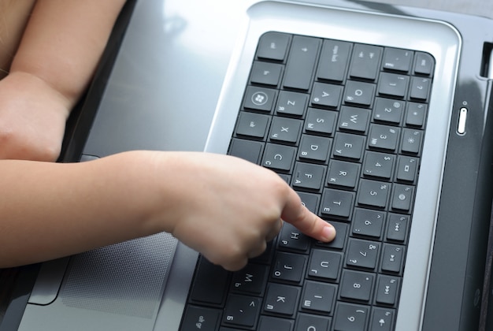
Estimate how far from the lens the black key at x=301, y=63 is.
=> The camera is 25.7 in from the black key at x=301, y=63.
